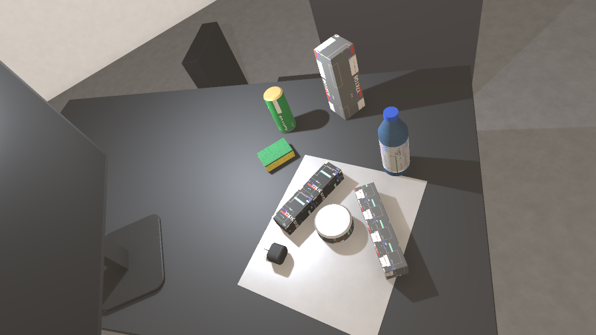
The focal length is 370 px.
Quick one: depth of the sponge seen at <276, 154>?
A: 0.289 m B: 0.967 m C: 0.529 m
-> B
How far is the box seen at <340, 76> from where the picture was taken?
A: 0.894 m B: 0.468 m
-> A
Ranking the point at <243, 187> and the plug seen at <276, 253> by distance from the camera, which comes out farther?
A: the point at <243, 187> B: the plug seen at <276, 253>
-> A
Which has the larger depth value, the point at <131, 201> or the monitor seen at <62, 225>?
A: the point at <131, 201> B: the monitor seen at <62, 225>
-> A
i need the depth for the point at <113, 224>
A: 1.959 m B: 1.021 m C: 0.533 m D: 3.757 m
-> B
